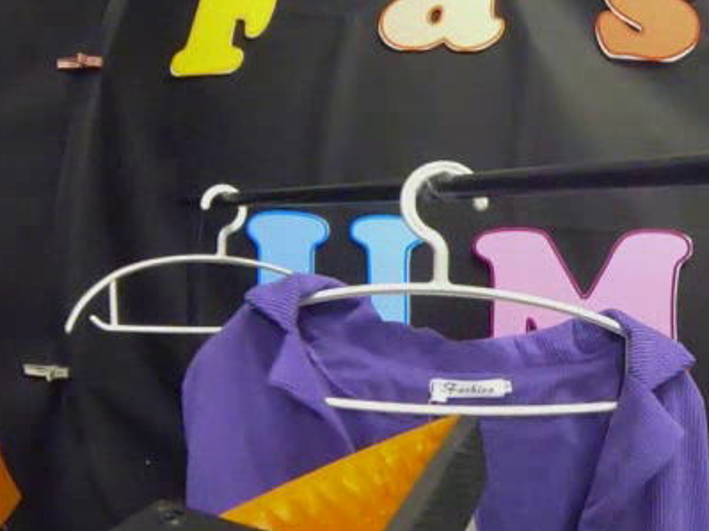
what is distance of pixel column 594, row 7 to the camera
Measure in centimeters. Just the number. 83.8
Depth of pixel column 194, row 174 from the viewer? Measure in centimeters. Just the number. 106.1
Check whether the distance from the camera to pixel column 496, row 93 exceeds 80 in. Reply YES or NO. NO
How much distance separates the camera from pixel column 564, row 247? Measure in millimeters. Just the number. 857
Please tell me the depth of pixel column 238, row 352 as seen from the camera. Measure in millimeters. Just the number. 393
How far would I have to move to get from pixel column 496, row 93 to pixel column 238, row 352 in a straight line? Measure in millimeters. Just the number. 717
